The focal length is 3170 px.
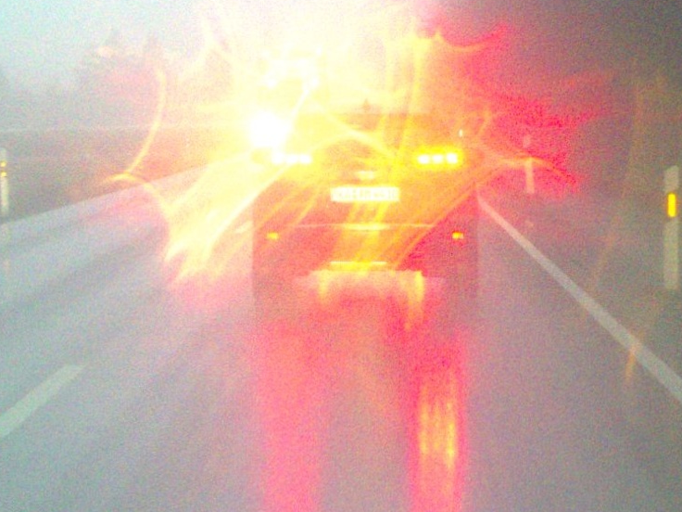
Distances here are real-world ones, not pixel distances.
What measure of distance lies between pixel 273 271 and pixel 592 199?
2.41m

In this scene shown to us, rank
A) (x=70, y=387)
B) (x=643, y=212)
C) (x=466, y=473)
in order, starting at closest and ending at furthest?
1. (x=70, y=387)
2. (x=466, y=473)
3. (x=643, y=212)

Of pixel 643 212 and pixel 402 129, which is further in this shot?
pixel 643 212

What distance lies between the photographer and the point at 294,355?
2347cm

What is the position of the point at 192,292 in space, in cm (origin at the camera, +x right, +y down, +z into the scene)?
(-110, 27, 2350)

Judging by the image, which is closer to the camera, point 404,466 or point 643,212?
point 404,466

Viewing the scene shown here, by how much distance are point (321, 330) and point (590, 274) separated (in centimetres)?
203

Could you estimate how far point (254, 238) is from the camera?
23364mm

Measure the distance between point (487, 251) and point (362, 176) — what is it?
1.08 meters

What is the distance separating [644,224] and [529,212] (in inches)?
156

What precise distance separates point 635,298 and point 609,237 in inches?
151

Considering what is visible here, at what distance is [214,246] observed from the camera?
920 inches

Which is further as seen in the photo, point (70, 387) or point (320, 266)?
point (320, 266)

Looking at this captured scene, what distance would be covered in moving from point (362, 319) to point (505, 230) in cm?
124

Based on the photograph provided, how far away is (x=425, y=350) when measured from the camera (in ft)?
76.7

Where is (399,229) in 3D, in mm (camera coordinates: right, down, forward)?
(435, -191, 23371)

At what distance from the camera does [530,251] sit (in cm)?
2340

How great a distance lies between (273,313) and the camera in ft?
77.0

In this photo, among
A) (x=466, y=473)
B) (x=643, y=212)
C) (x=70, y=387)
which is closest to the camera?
(x=70, y=387)

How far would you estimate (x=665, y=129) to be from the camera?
89.1 feet

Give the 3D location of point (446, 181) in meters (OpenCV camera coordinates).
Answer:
(0.77, -0.54, 23.39)

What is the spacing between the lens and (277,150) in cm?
2351

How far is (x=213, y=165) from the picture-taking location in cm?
2336
